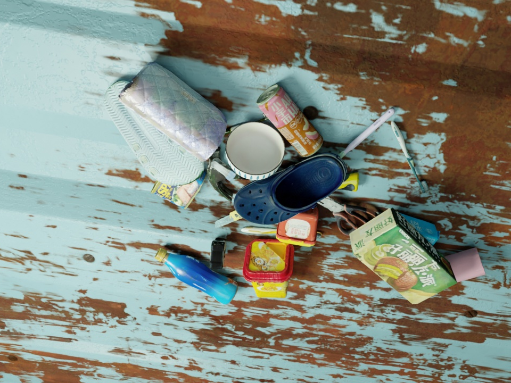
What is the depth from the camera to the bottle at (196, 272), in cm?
121.4
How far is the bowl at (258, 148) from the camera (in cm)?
97.5
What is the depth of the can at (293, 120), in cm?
95.1
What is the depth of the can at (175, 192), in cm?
105.8
